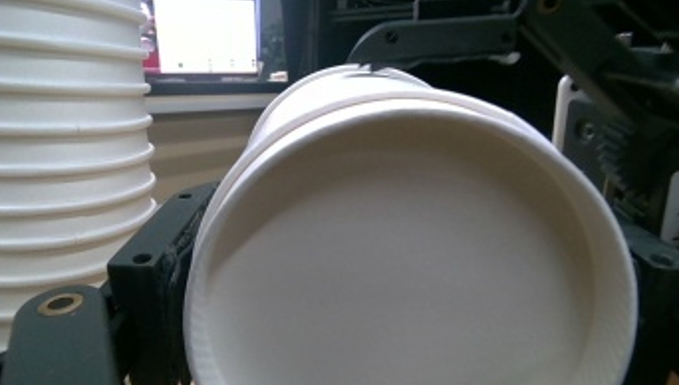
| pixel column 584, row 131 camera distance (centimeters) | 16.3 |
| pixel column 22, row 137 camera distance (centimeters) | 14.4 |
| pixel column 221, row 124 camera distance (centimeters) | 180.1 |
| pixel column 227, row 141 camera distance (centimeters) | 184.3 |
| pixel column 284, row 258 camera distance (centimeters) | 7.7 |
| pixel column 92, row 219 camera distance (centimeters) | 16.3 |
